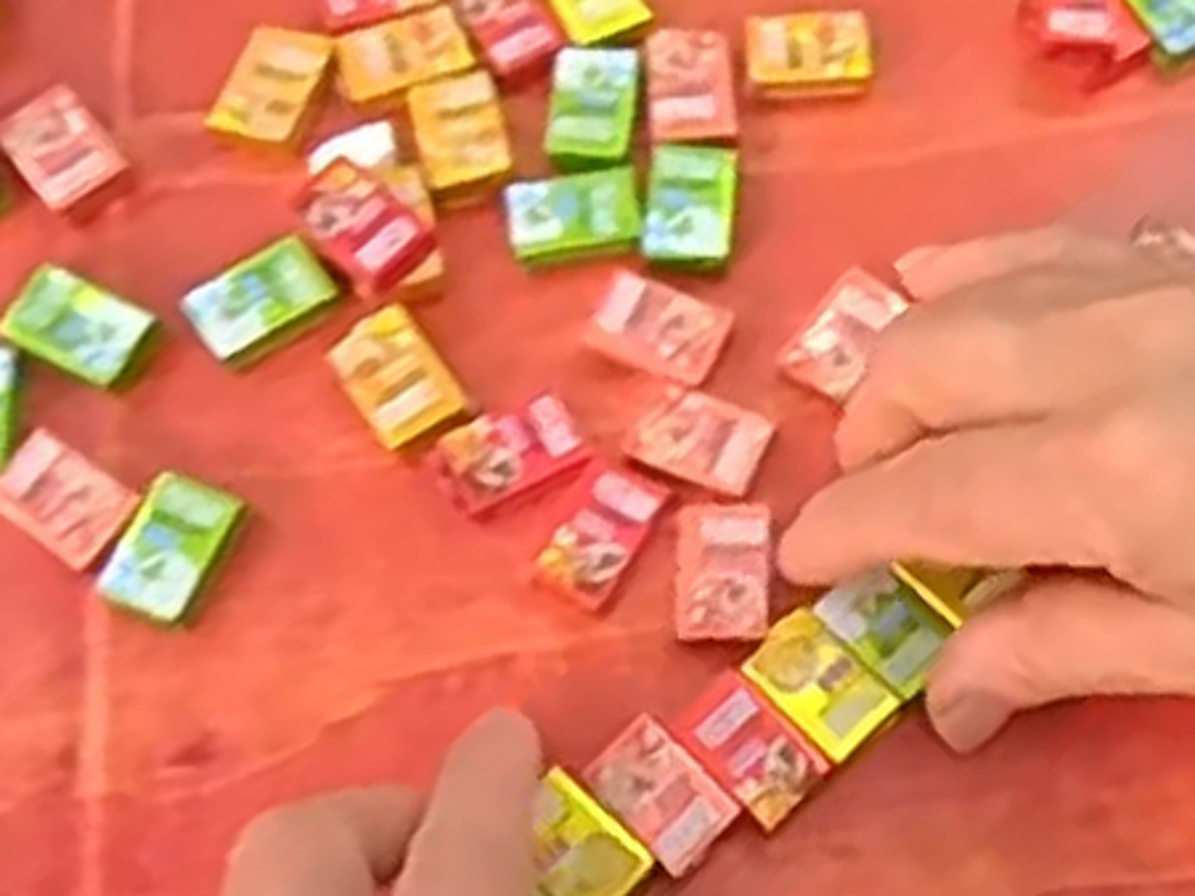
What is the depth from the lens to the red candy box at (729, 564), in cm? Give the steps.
Edges: (723, 504), (723, 641)
Actual size across the view: about 2.5 cm
Apparent size = 641 - 504 = 137 px
Focal length: about 1750 px
Distance from the camera = focal length * actual size / apparent size = 1750 * 2.5 / 137 = 31.9 cm
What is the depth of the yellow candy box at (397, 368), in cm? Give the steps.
Edges: (357, 321), (435, 429)
Actual size across the view: about 2.5 cm
Apparent size = sqrt((435 - 357)^2 + (429 - 321)^2) = 133 px
Distance from the camera = focal length * actual size / apparent size = 1750 * 2.5 / 133 = 32.9 cm
